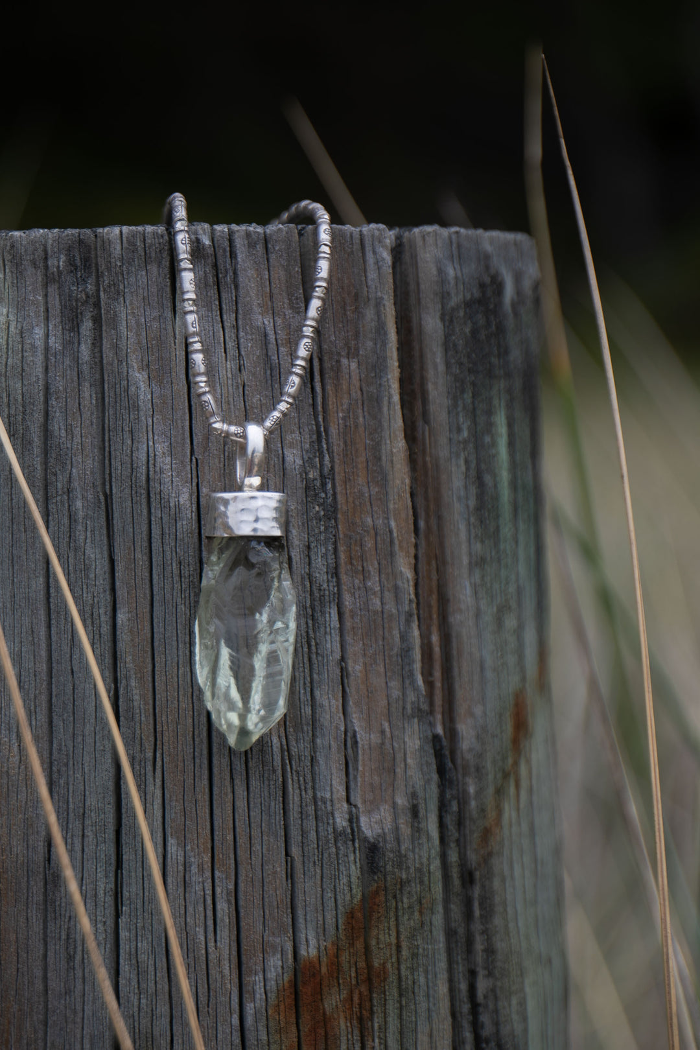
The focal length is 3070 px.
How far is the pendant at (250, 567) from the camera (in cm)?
58.7
